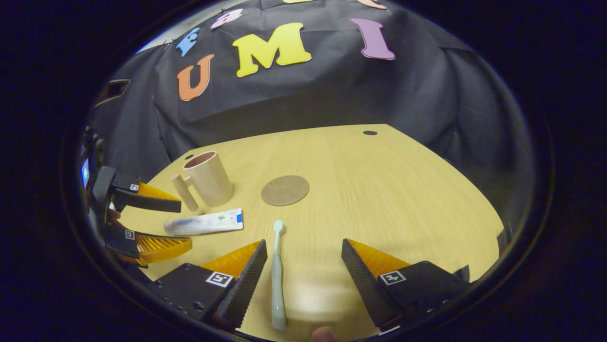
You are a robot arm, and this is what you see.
Kindly provide the distance between the spot at pixel (304, 175) and the toothbrush near (278, 275). Round it.
Answer: 9 inches
is the cup further away than 20 inches from cam
Answer: no
camera to the coaster distance pls
Round it.
Answer: 11 inches
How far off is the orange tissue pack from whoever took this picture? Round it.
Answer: not in frame
